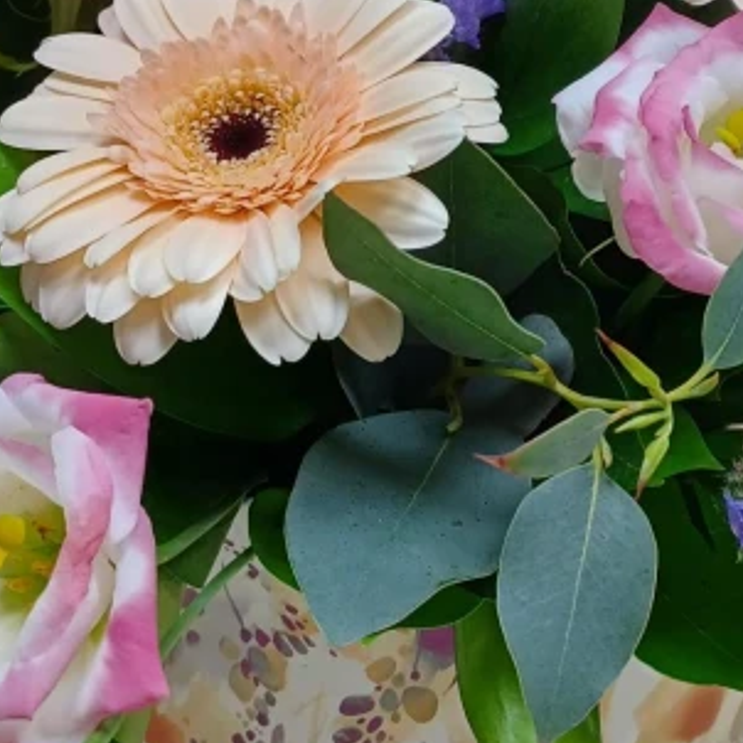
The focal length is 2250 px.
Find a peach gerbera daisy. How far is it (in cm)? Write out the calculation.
Pixel: (234, 153)
Endpoints: (3, 257), (476, 70)
Apparent span = sqrt((476 - 3)**2 + (257 - 70)**2) = 509 px
Real span ~ 8.9 cm
Depth = focal length * real span / apparent span = 2250 * 8.9 / 509 = 39.3 cm
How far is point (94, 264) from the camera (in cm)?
38.0
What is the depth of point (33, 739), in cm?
36.1
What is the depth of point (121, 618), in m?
0.35
